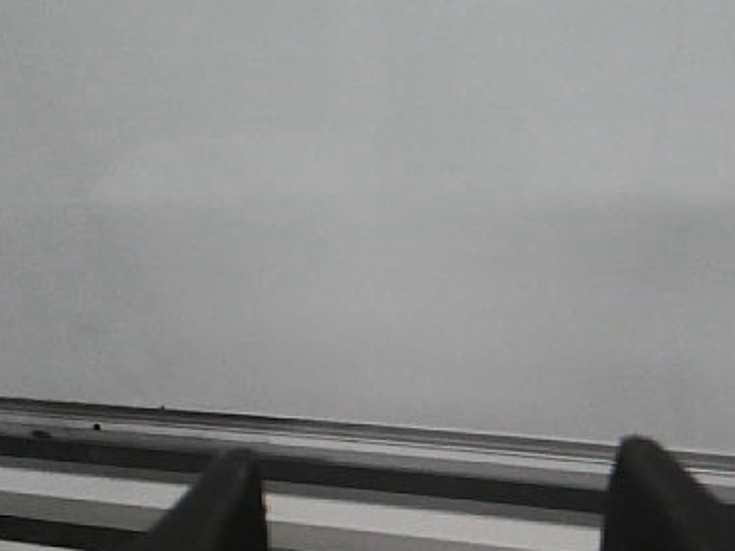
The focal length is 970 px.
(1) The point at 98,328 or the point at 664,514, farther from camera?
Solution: point at 98,328
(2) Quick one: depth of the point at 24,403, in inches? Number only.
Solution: 16.6
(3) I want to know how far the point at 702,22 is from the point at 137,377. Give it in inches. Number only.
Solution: 9.9
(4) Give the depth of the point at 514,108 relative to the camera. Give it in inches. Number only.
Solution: 10.1
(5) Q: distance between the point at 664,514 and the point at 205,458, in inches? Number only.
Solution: 12.9
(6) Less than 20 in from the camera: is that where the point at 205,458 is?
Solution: yes
